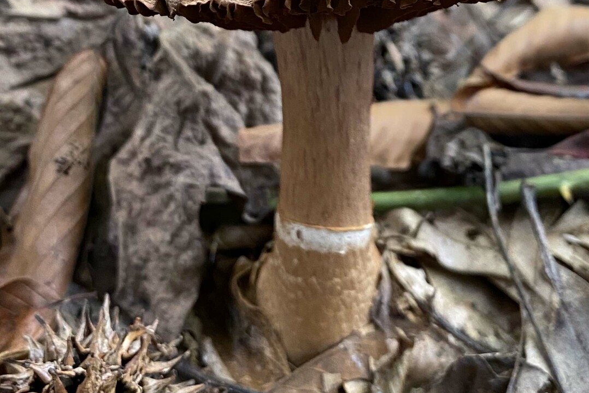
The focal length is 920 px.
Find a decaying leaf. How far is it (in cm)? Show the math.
Location: (176, 150)
Edges: (140, 312), (201, 25)
Span in the image = sqrt((201 - 140)^2 + (312 - 25)^2) = 293 px
Real span: about 6.0 cm
Distance from the camera = focal length * real span / span in the image = 920 * 6.0 / 293 = 18.8 cm
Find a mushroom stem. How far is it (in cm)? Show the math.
Location: (323, 194)
Edges: (312, 356), (329, 18)
Span in the image = sqrt((329 - 312)^2 + (356 - 18)^2) = 338 px
Real span: about 6.2 cm
Distance from the camera = focal length * real span / span in the image = 920 * 6.2 / 338 = 16.9 cm
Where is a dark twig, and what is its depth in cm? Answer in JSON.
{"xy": [559, 286], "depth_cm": 17.1}
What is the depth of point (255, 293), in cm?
18.4
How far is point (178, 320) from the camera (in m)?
0.173
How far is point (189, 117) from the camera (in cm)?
19.3
